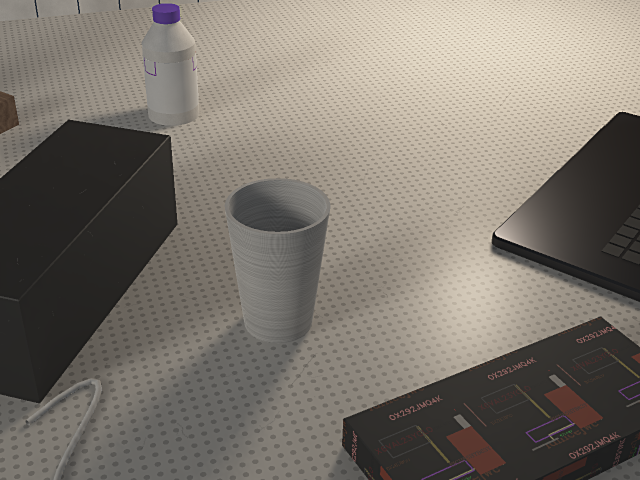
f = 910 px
the spot at pixel (541, 287) distance from viewpoint ... 31.5 inches
distance the bottle located at (170, 69) to the cup located at (277, 257) ... 16.2 inches
the bottle located at (170, 69) depth (from camera) ... 39.6 inches
deeper of the spot at pixel (33, 374) and the spot at pixel (629, 328) ... the spot at pixel (629, 328)
the box located at (75, 243) depth (from camera) ... 26.7 inches
